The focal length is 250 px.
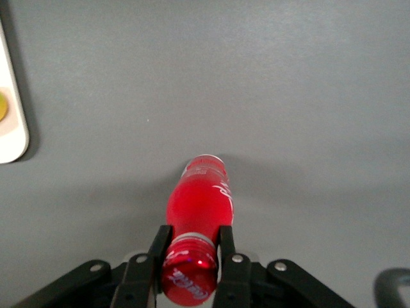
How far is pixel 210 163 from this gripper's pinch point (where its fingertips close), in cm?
11.0

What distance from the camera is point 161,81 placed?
0.976ft

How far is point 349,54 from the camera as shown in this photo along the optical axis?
0.294 m

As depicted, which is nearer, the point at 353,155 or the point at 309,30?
the point at 309,30

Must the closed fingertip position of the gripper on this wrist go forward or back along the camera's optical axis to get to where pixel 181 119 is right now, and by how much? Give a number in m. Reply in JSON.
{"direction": "forward", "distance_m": 0.151}

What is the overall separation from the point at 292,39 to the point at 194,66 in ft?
0.393

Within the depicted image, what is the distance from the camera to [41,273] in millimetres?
341

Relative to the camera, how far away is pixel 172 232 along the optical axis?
0.145 m

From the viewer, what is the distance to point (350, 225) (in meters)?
0.333

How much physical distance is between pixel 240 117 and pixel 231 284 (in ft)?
0.788

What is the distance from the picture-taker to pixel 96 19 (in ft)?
0.934

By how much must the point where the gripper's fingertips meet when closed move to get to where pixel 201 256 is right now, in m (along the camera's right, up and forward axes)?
(0.007, 0.007, -0.044)

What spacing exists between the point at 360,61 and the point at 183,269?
316 mm

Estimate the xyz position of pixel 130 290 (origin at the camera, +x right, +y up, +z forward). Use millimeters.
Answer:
(-26, -46, 84)

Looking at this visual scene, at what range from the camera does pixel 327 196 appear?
12.80 inches

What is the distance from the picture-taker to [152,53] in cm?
29.2

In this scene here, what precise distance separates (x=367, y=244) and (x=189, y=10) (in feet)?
1.256

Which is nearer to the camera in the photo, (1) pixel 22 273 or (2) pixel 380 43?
(2) pixel 380 43

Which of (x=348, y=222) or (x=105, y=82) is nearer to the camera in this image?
(x=105, y=82)

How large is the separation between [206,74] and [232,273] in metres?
0.246

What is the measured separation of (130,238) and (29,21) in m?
0.291

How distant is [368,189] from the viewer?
1.063ft

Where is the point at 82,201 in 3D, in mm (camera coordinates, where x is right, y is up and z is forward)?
(-165, -62, 323)

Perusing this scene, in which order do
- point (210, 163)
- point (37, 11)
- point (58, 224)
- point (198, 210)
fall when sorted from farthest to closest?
point (58, 224) → point (37, 11) → point (210, 163) → point (198, 210)

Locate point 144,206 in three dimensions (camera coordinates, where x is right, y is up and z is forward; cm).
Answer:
(-8.4, -6.8, 32.5)

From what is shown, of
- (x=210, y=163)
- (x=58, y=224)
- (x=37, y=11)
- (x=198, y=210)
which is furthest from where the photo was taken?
(x=58, y=224)

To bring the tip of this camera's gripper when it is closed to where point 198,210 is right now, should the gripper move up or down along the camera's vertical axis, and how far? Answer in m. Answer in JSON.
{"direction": "up", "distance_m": 0.019}
